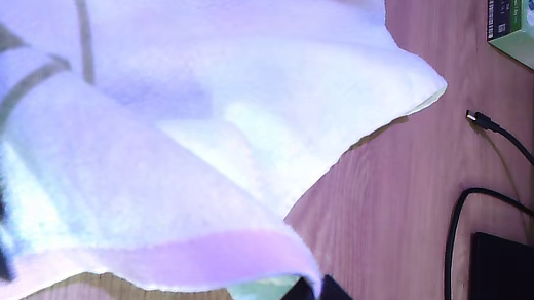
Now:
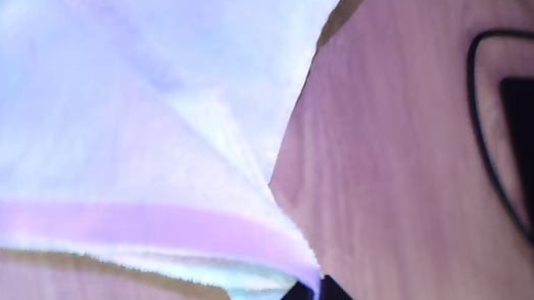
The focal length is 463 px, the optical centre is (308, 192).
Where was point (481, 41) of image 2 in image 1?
[468, 194]
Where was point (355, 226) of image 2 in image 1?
out of view
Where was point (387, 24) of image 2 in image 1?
[403, 162]
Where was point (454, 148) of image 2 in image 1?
[426, 283]
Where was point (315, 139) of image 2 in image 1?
[323, 249]
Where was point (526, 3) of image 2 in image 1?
[508, 170]
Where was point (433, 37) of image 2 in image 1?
[434, 182]
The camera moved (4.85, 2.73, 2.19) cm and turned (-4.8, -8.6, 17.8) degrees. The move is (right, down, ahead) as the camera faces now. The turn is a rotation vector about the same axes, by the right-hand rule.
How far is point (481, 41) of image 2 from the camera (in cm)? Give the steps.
In image 1: (468, 194)
Lens distortion: small
Corrected for the turn = (468, 194) rotated by (4.8, 8.6, -17.8) degrees = (537, 90)
Shift in x = 537 − 481 = 56 px
Pixels from centre = 537 − 308 = 229 px
Depth = (focal length × move right − pixels from centre × move ahead) ÷ shift = (463 × 4.85 − 229 × 2.19) ÷ 56 = (2245.55 − 501.51) ÷ 56 = 1744.04 ÷ 56 = 31.1 cm
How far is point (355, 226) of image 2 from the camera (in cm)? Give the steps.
In image 1: out of view, so can't triangulate
Depth by eye ≈ 23.3 cm
